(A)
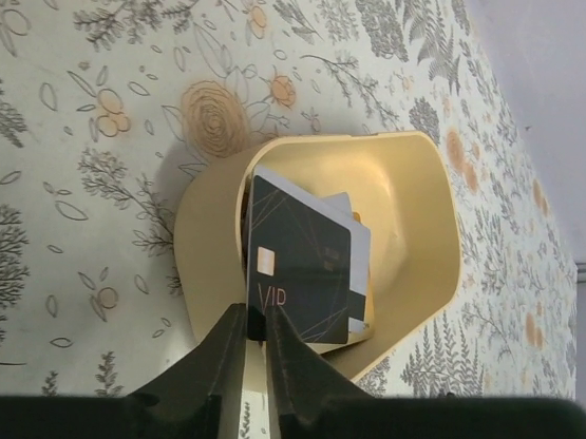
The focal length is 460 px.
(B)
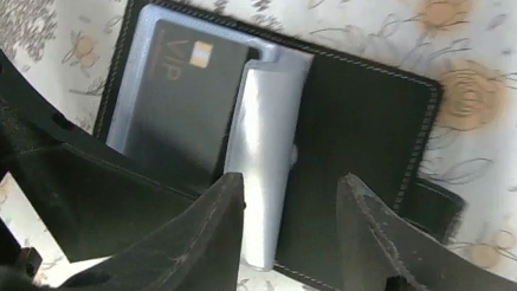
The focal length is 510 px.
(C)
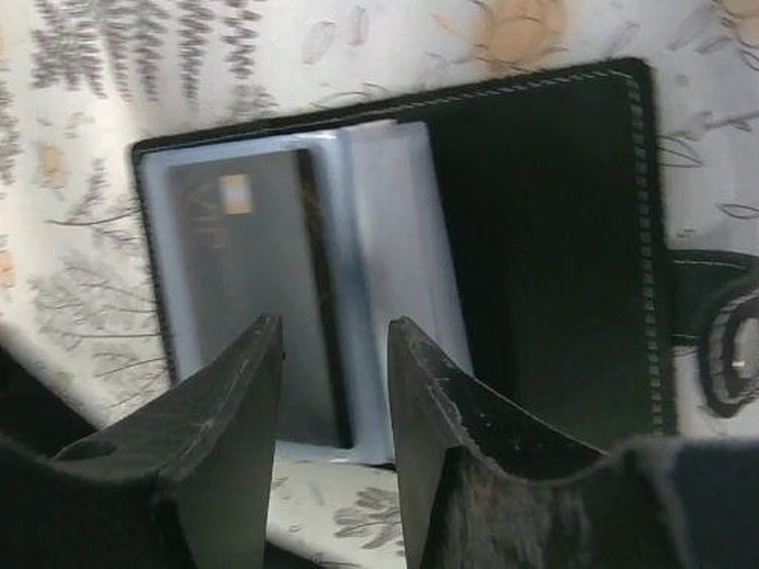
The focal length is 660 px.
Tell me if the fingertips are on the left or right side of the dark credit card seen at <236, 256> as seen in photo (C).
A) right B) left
A
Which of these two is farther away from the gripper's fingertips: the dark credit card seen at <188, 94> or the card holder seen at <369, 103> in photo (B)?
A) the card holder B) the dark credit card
B
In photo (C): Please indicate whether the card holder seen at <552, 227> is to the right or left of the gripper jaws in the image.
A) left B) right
B
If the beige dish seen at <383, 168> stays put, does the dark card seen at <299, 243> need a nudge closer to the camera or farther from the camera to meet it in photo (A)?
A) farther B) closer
A
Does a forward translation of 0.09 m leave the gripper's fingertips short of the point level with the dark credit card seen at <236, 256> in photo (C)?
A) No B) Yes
A
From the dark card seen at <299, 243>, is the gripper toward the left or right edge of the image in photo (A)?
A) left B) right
A
